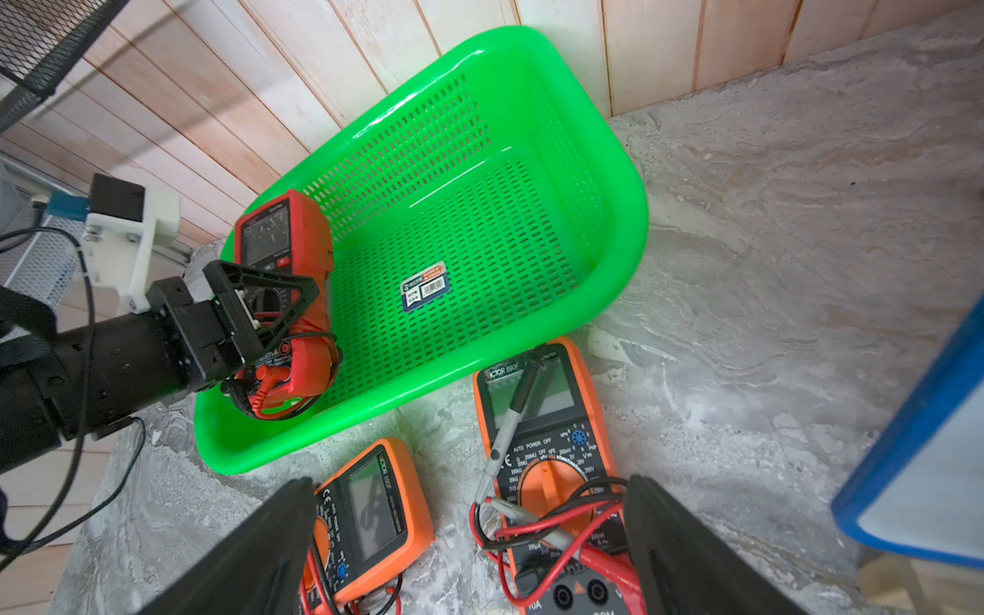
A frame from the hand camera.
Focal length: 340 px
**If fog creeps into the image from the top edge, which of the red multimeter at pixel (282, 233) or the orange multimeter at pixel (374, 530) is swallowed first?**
the red multimeter

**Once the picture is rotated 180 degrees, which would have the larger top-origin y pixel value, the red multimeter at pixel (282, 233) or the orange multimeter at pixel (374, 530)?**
the red multimeter

